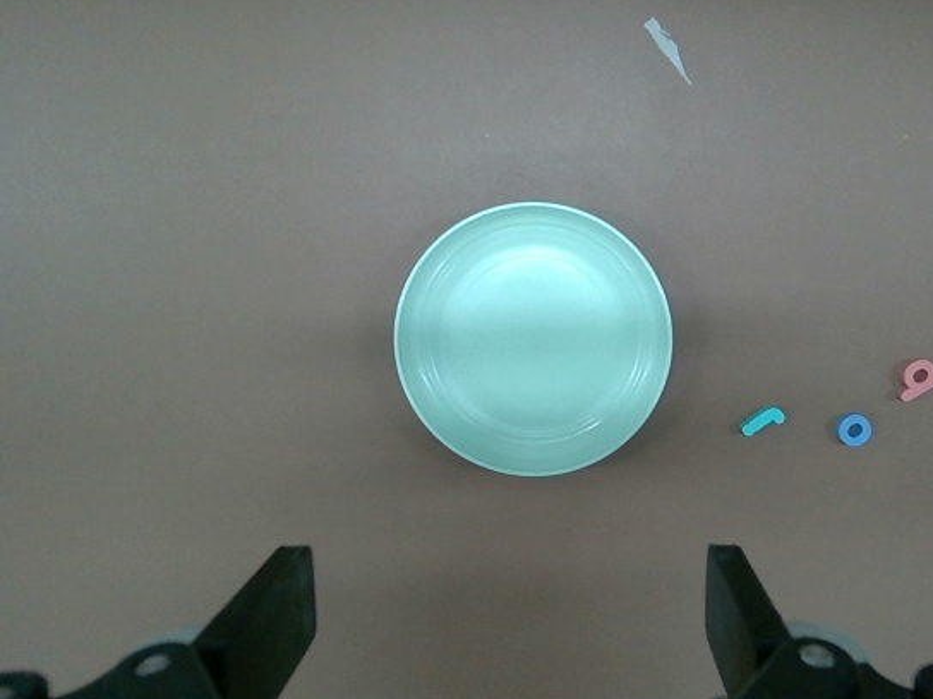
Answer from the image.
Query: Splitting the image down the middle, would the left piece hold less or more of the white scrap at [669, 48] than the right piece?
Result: Less.
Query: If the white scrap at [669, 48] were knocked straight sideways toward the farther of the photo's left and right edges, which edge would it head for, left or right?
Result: Left.
